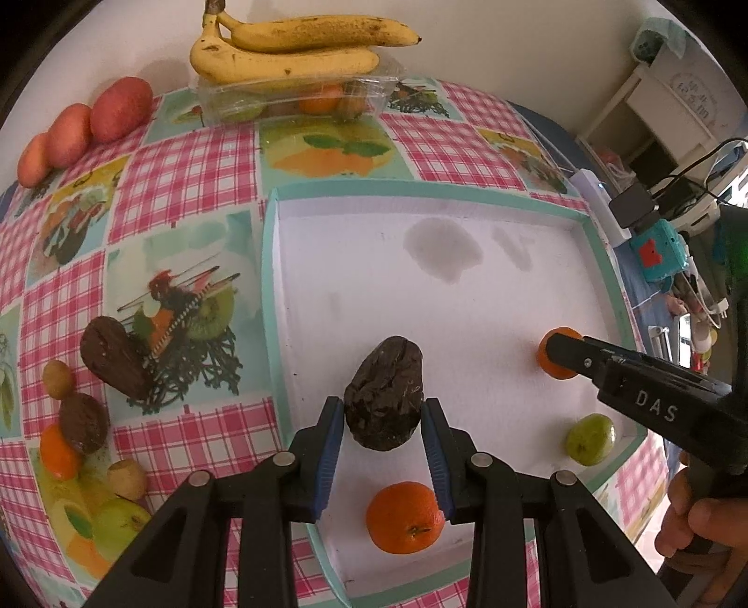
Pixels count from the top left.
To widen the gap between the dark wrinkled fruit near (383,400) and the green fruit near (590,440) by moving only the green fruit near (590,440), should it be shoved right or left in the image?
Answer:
right
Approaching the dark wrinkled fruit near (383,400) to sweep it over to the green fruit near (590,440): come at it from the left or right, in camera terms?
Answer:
left
